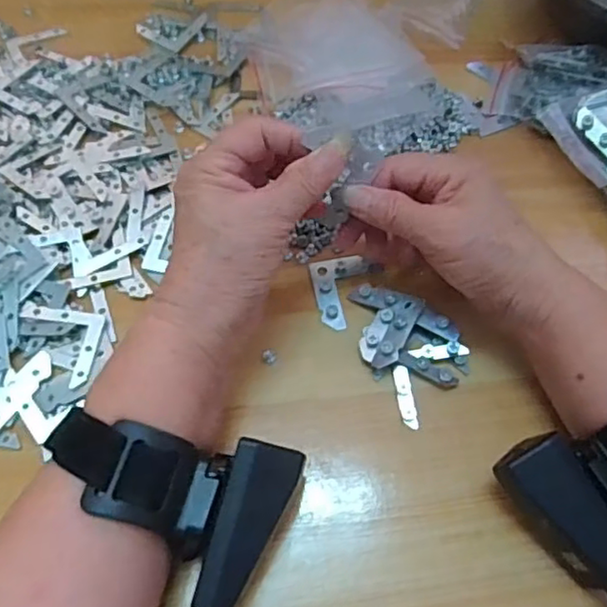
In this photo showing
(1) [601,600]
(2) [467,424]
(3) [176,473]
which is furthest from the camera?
(2) [467,424]

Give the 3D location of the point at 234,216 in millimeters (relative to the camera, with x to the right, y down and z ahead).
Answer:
(-29, -39, 276)

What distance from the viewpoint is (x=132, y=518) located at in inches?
9.86

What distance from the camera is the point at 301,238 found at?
380 mm

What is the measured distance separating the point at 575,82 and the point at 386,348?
0.834 ft

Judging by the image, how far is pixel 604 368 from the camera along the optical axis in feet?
0.91

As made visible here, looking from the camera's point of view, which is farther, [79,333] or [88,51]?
[88,51]

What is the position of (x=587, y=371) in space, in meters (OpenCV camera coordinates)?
(0.133, 0.032, 0.281)

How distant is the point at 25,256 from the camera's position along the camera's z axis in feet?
1.21

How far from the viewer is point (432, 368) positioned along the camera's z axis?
1.100 ft

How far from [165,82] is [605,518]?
1.271ft

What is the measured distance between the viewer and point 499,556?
0.984ft

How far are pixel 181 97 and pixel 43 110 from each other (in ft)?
0.30

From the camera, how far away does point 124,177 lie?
0.40 m

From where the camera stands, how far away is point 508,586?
0.969 ft

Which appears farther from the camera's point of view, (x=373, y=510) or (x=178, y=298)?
(x=373, y=510)

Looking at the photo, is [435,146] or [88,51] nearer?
[435,146]

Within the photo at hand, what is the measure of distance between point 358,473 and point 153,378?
119 millimetres

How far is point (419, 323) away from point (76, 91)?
11.27 inches

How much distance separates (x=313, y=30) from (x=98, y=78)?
0.16 m

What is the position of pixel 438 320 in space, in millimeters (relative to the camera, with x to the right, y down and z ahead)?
(77, 9, 343)

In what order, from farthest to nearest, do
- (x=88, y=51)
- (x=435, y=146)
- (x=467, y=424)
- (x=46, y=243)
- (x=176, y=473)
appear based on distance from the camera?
(x=88, y=51) > (x=435, y=146) > (x=46, y=243) > (x=467, y=424) > (x=176, y=473)

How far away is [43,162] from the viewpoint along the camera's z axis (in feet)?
1.35
